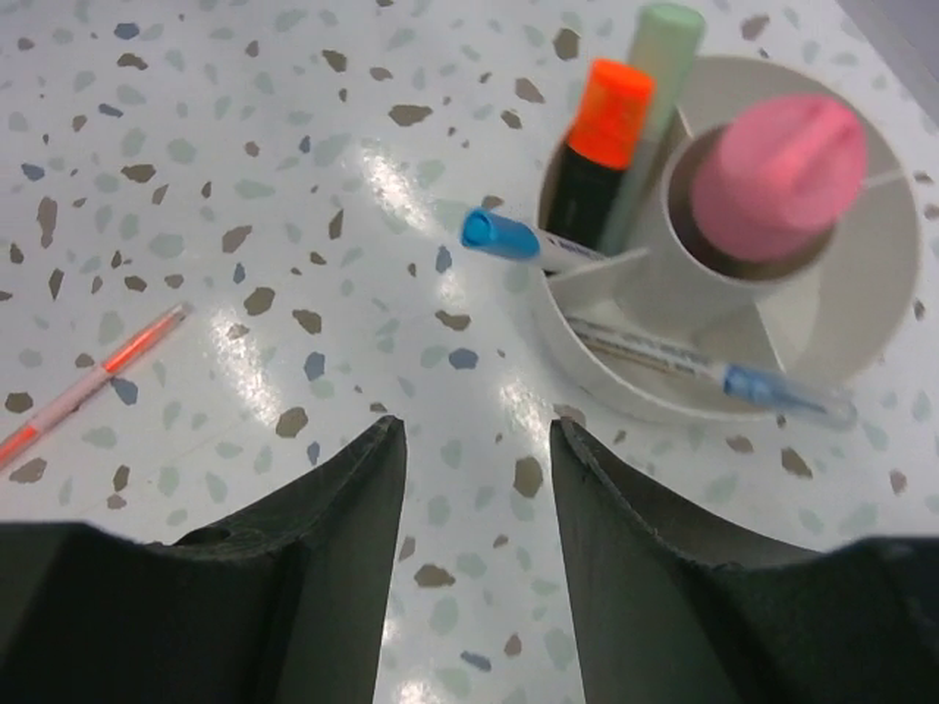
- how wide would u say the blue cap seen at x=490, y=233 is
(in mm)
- 11mm
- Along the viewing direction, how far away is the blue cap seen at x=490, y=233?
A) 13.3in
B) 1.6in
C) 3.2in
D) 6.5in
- D
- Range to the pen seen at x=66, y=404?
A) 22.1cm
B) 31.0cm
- B
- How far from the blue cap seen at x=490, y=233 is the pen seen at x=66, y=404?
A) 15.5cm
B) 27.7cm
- B
